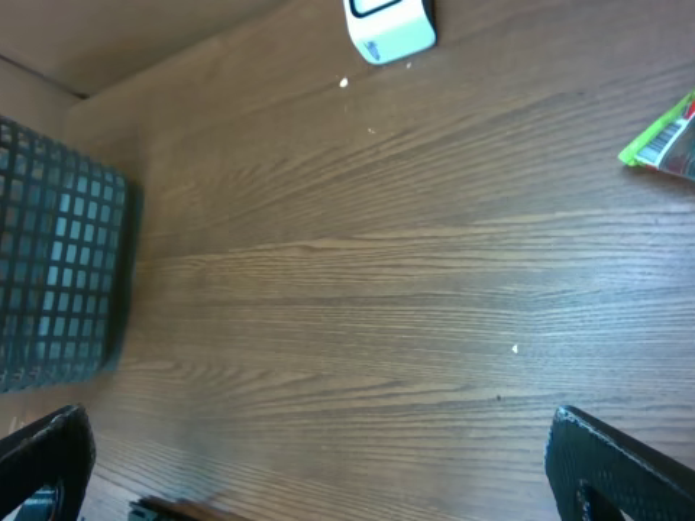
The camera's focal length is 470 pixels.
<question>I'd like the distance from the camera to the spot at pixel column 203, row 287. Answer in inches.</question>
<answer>26.9</answer>
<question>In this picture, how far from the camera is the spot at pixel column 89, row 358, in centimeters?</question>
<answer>70.6</answer>
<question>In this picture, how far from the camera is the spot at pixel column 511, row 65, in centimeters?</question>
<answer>49.5</answer>
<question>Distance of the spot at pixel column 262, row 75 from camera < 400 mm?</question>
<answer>Nope</answer>
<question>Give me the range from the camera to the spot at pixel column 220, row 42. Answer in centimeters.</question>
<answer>75.8</answer>
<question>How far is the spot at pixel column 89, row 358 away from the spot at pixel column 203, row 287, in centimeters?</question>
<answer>22.3</answer>
